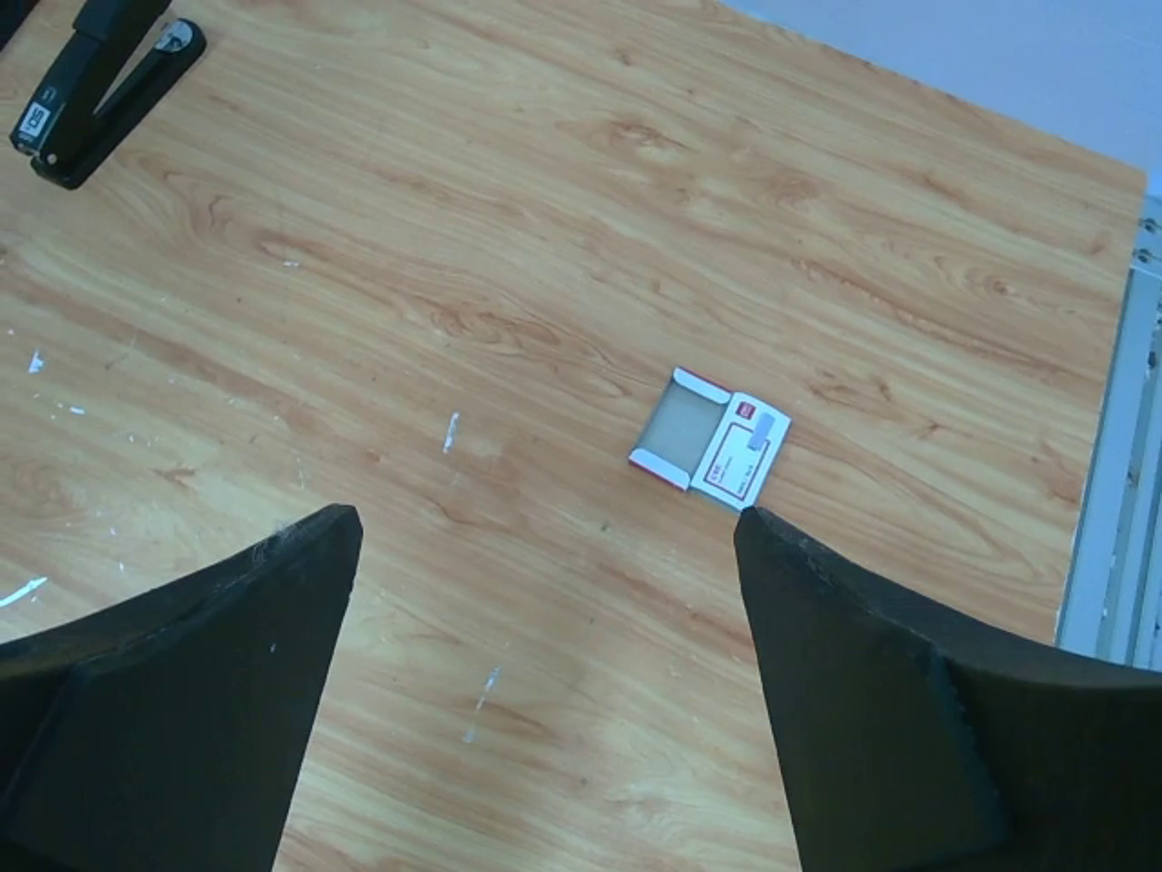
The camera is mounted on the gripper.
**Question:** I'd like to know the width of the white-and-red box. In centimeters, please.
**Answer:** ~8 centimeters

